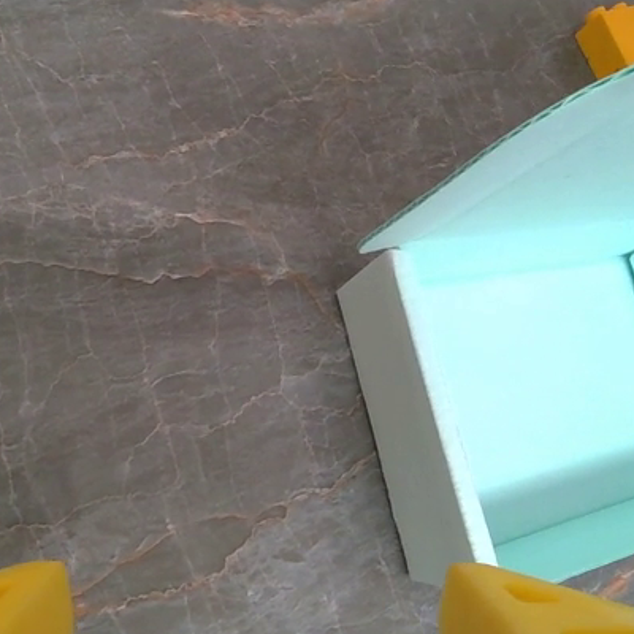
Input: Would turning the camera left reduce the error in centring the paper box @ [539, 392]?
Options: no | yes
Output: no
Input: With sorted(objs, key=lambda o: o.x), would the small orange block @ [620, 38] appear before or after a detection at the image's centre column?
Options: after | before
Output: after
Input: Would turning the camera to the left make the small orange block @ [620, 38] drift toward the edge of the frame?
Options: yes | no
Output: yes
